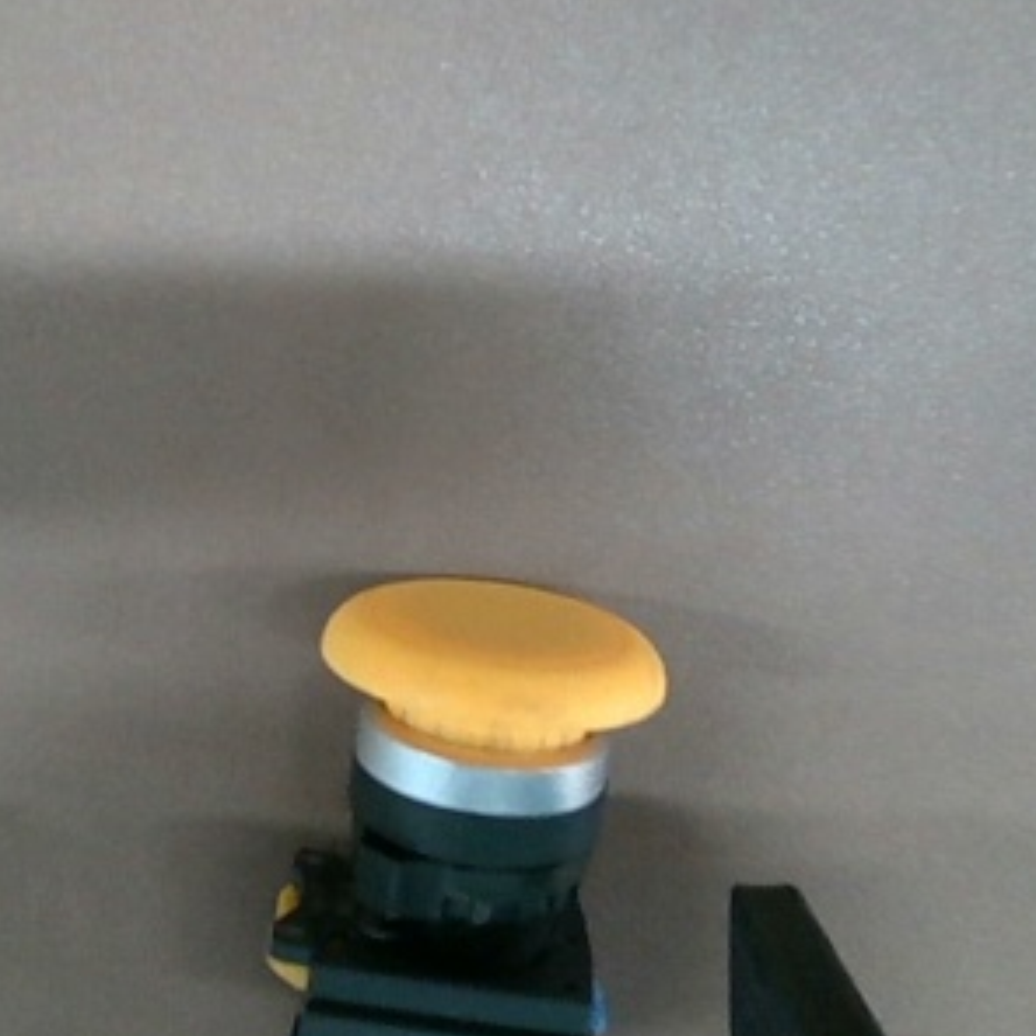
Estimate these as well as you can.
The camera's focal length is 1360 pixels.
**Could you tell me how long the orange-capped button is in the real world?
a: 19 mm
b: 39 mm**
b

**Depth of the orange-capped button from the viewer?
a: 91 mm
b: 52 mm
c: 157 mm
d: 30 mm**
c

